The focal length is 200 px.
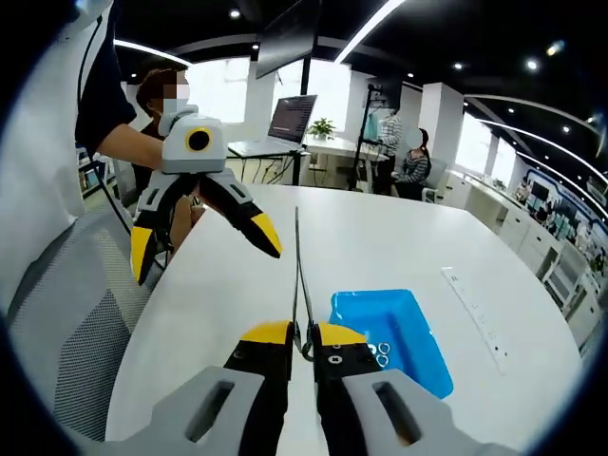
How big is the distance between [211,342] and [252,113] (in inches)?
176.74

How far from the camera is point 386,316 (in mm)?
264

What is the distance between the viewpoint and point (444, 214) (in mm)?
702

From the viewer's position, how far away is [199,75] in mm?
3004

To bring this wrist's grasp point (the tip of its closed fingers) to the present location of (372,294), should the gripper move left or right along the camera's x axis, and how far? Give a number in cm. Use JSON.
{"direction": "right", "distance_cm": 8.6}

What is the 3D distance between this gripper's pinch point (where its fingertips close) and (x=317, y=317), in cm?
15.0

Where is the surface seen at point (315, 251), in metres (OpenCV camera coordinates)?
(0.022, 0.038, 0.398)

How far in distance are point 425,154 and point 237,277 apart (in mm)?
2212

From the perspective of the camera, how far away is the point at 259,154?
664 millimetres

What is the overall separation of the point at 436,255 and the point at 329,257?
0.291 meters

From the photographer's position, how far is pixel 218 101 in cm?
342.4

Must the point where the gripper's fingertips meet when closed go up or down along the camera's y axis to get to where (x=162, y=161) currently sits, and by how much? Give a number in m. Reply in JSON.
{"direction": "up", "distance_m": 0.135}

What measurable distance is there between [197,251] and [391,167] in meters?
2.298

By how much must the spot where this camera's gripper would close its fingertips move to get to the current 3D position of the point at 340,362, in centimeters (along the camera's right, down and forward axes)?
(1.0, -1.0, -5.8)

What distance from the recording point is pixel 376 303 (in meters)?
0.253

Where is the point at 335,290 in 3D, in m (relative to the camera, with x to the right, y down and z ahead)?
(0.050, 0.094, 0.314)

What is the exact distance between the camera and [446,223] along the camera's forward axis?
613 mm

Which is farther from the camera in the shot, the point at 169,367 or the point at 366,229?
the point at 366,229

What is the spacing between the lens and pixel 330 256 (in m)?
0.387

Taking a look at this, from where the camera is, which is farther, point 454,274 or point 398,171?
point 398,171

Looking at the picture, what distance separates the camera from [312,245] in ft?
1.360

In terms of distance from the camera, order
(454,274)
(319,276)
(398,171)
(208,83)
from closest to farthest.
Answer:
(319,276)
(454,274)
(398,171)
(208,83)

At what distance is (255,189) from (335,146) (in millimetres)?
1773

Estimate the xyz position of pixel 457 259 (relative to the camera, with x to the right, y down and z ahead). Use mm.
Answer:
(408, 74, 420)

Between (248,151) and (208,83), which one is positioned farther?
(208,83)

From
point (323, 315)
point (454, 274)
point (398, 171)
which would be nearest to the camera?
point (323, 315)

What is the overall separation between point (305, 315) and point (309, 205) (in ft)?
1.222
